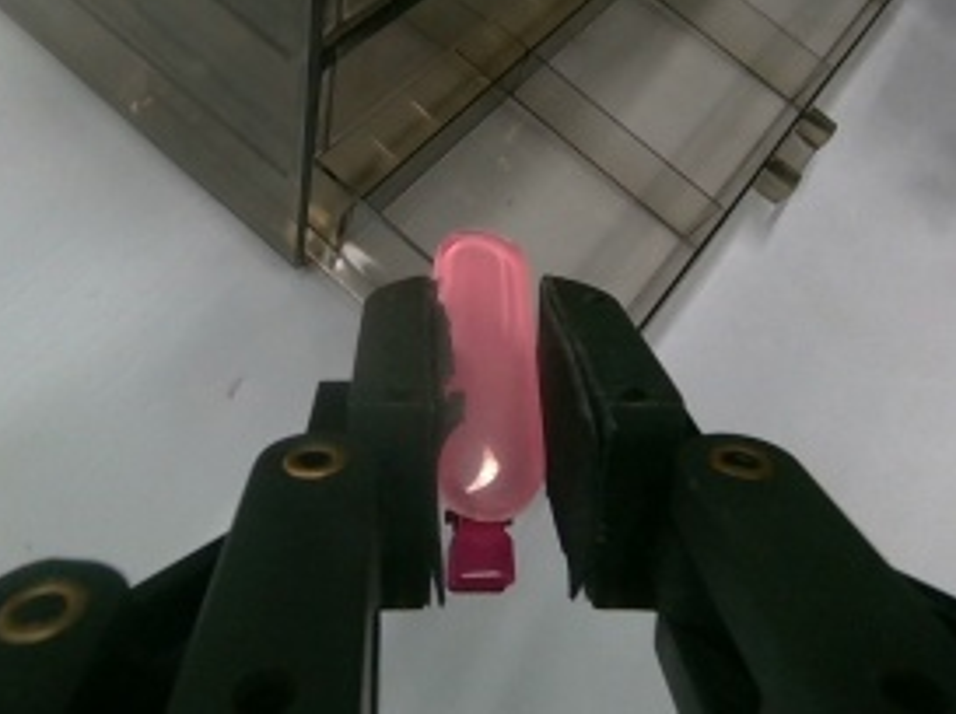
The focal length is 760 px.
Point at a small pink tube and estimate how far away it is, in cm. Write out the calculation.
Location: (488, 383)
Endpoints: (487, 235), (494, 589)
Apparent size = √((494 - 487)² + (589 - 235)²) = 354 px
True size ≈ 5.0 cm
Depth = focal length × true size / apparent size = 760 × 5.0 / 354 = 10.7 cm
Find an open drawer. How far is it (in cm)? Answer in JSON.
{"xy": [653, 138], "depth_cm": 22.4}
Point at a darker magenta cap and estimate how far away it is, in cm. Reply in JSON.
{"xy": [478, 554], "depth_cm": 9.4}
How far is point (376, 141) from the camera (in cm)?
18.6
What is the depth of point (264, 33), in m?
0.123
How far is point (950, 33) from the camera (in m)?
0.273
